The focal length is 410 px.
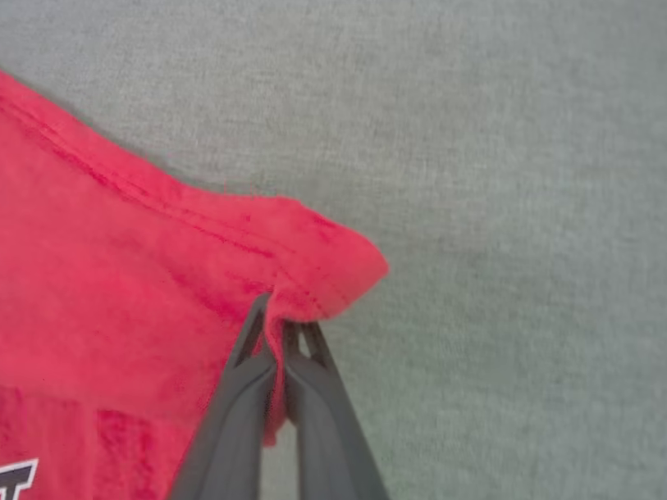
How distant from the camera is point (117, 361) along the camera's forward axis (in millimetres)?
153

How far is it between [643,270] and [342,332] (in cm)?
11.5

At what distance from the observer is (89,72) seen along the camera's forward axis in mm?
184

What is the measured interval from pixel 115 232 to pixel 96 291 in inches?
1.01

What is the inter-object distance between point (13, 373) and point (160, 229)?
0.290 ft

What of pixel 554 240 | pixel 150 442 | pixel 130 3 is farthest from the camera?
pixel 130 3

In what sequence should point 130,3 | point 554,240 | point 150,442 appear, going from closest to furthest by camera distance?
point 150,442 < point 554,240 < point 130,3

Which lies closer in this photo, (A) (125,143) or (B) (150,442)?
(B) (150,442)

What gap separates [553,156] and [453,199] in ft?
0.147

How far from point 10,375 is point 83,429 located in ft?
0.139

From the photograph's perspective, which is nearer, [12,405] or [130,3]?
[12,405]

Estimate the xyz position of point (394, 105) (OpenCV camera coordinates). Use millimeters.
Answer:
(26, -63, 180)

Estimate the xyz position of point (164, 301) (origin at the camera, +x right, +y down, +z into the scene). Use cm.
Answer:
(-6.7, 2.1, 15.5)

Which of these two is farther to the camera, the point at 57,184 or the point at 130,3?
the point at 130,3

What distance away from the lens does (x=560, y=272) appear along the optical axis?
0.166m

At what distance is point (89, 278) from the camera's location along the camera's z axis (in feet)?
0.520

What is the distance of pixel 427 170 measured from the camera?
0.568 feet

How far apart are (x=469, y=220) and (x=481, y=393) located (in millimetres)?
65

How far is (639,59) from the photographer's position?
186 millimetres

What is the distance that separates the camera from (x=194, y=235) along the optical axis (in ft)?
0.509

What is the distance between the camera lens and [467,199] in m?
0.171

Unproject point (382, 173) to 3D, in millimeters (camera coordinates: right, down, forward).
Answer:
(20, -32, 173)

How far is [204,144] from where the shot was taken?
6.88 inches
